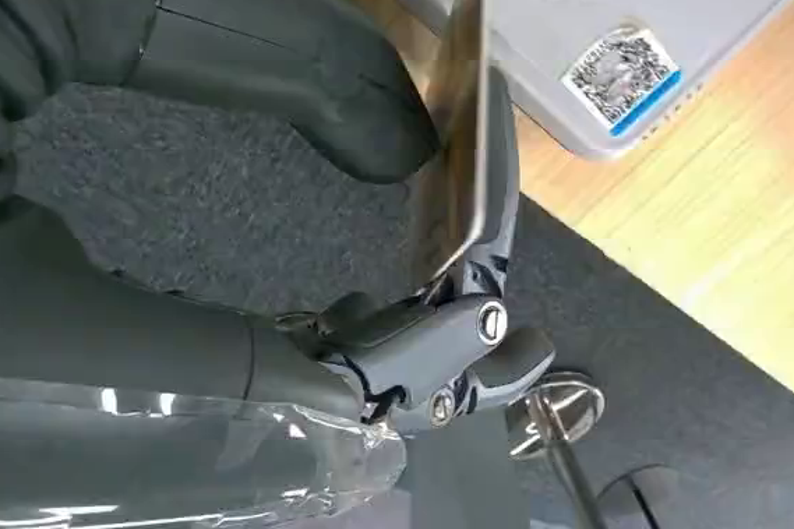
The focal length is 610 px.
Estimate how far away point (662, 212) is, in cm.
21.9
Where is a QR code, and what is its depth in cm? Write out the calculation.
Pixel: (624, 67)
Opposite edges: (587, 100), (655, 40)
Span in the image = √((655 − 587)² + (100 − 40)²) = 91 px
Actual span ≈ 2.1 cm
Depth = focal length × actual span ÷ span in the image = 610 × 2.1 ÷ 91 = 14.1 cm
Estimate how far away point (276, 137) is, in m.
0.99
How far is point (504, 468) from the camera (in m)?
1.28
